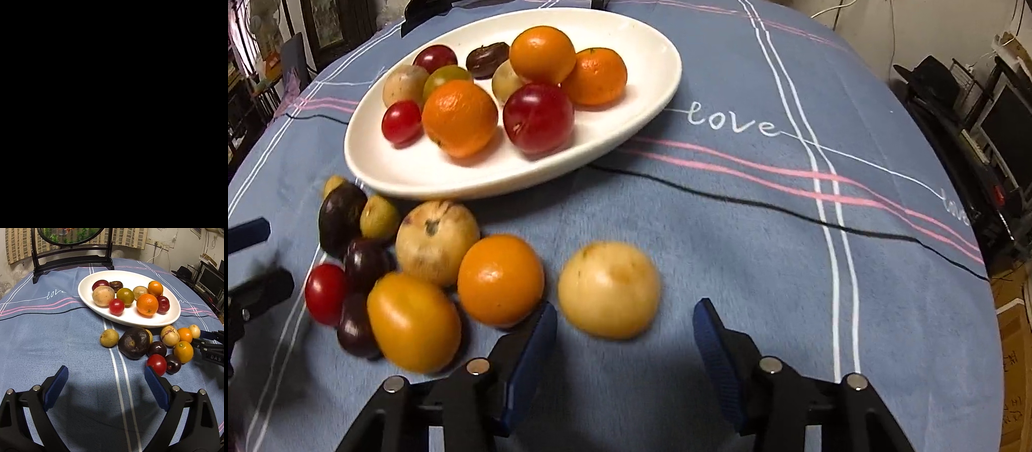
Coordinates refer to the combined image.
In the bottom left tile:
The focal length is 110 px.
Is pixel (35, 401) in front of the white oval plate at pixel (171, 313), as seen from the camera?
Yes.
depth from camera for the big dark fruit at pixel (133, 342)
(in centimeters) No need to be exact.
14
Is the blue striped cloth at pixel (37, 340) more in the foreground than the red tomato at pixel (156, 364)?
No.
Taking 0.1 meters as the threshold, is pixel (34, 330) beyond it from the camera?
Yes.
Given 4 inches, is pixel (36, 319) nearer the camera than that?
No.
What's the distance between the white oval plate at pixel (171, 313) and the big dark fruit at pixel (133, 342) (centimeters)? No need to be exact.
14
